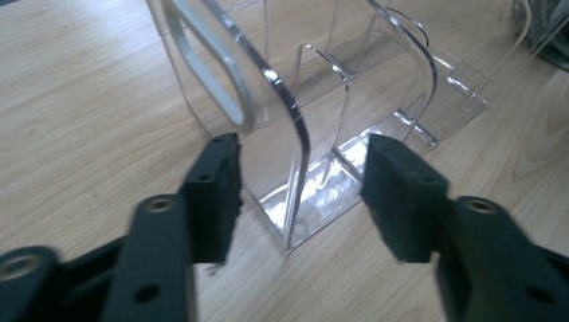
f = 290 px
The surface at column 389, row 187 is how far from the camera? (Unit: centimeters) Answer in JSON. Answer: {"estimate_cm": 8.9}
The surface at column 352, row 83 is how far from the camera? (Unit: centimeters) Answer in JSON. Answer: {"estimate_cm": 28.7}
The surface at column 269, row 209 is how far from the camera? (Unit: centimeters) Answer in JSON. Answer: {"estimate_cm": 21.7}
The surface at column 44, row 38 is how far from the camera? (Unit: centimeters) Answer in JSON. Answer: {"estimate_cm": 30.5}
